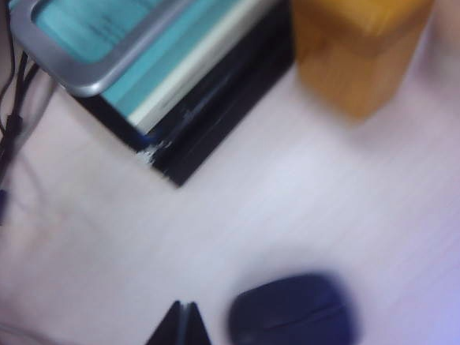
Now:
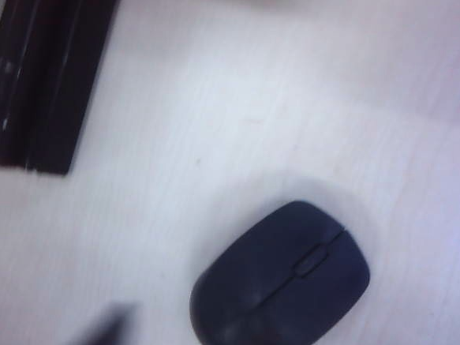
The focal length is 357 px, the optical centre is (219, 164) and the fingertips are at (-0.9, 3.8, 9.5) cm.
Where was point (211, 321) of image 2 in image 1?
[239, 327]
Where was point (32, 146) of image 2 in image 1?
[172, 163]
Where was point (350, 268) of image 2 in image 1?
[342, 330]
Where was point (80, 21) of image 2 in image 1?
[235, 104]
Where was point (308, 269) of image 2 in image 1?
[313, 320]
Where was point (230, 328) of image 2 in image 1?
[251, 335]
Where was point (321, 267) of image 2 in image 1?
[323, 321]
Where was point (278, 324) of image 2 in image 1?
out of view
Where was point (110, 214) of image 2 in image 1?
[194, 226]
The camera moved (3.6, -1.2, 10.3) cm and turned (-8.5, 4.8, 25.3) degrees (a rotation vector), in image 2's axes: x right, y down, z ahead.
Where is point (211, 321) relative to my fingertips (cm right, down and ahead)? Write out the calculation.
Match in image 1: (239, 327)
Lens distortion: small
Without the rotation = (239, 327) rotated by (8.5, -4.8, -25.3) degrees = (262, 251)
Disparity in y = 251 - 321 = -70 px
Pixels from centre = 251 - 164 = 87 px
Depth = (focal length · move down - pixels from centre · move ahead) / disparity = (357 · (-1.2) - 87 · 10.3) / (-70) = (-428.4 - 896.1) / (-70) = -1324.5 / (-70) = 18.9 cm
Right of the camera = (x - centre x) · depth / focal length = (211 - 219) · 18.9 / 357 = -0.4 cm
Down from the camera = (y - centre y) · depth / focal length = (321 - 164) · 18.9 / 357 = 8.3 cm
Offset = (right, down, depth) - fingertips = (-0.4, 8.3, 18.9) - (-0.9, 3.8, 9.5) = (0.5, 4.5, 9.4) cm
If I closed now, would that point be between the fingertips? no
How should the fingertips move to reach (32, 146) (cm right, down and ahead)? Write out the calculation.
Match in image 1: (172, 163)
Lens distortion: small
Without the rotation = (172, 163) rotated by (8.5, -4.8, -25.3) degrees = (134, 138)
Disparity in x = 134 - 32 = 102 px
Pixels from centre = 134 - 219 = -85 px
Depth = (focal length · move right - pixels from centre · move ahead) / disparity = (357 · 3.6 - (-85) · 10.3) / 102 = (1285.2 - (-875.5)) / 102 = 2160.7 / 102 = 21.2 cm
Right of the camera = (x - centre x) · depth / focal length = (32 - 219) · 21.2 / 357 = -11.1 cm
Down from the camera = (y - centre y) · depth / focal length = (146 - 164) · 21.2 / 357 = -1.1 cm
Offset = (right, down, depth) - fingertips = (-11.1, -1.1, 21.2) - (-0.9, 3.8, 9.5) = (-10.2, -4.9, 11.7) cm
If I closed now, would that point be between the fingertips? no
